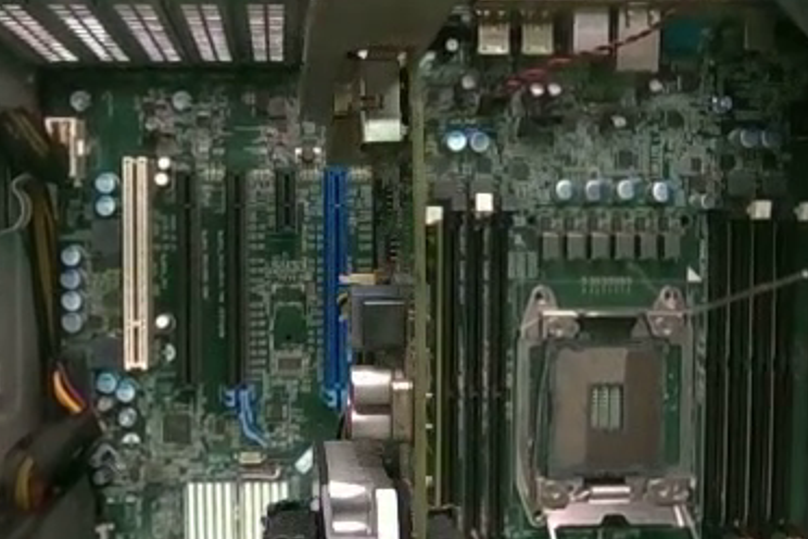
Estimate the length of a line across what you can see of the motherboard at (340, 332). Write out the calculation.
Real span ~ 31.6 cm
Edges: (64, 332), (806, 332)
Span in pixels = 806 - 64 = 742 px
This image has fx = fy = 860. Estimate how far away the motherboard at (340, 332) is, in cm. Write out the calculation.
Distance = focal length * real span / span in pixels = 860 * 31.6 / 742 = 36.6 cm
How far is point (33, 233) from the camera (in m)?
0.339
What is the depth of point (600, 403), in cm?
36.4
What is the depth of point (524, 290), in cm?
36.3
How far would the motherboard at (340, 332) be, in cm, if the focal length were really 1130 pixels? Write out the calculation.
Distance = focal length * real span / span in pixels = 1130 * 31.6 / 742 = 48.1 cm
